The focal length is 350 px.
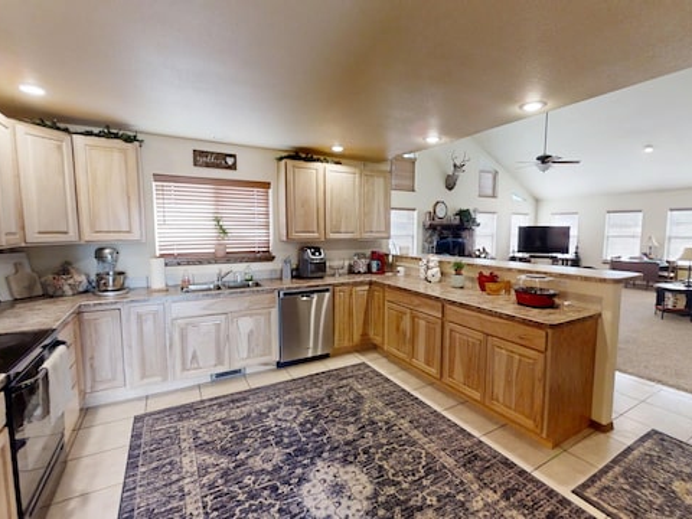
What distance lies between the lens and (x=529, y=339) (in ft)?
7.56

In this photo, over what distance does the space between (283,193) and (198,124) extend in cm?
113

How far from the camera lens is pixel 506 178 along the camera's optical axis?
384 inches

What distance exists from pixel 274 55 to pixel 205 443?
8.64ft

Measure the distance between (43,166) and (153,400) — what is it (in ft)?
7.07

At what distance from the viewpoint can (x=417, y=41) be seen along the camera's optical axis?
180 centimetres

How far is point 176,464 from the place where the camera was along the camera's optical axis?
2401 mm

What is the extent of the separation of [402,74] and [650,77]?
1.56m

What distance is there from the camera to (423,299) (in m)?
3.37

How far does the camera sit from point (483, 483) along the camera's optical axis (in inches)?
80.5

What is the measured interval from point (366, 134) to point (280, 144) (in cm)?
107

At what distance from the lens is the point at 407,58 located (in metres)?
2.00

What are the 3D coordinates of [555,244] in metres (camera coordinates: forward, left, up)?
(8.84, -5.69, 0.41)

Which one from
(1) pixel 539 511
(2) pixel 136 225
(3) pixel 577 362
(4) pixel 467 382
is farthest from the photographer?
(2) pixel 136 225

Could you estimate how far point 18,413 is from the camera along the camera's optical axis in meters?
1.72

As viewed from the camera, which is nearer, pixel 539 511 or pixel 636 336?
pixel 539 511

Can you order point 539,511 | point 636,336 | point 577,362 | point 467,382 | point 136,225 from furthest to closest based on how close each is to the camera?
point 636,336 → point 136,225 → point 467,382 → point 577,362 → point 539,511

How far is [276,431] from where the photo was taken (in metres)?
2.71

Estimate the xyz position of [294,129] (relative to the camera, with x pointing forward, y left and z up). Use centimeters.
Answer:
(344, 47, 128)

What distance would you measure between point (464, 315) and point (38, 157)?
12.0ft

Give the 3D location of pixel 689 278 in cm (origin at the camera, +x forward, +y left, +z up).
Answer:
(695, -758, -42)

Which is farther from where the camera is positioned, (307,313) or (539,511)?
(307,313)

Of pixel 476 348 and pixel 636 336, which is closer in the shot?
pixel 476 348
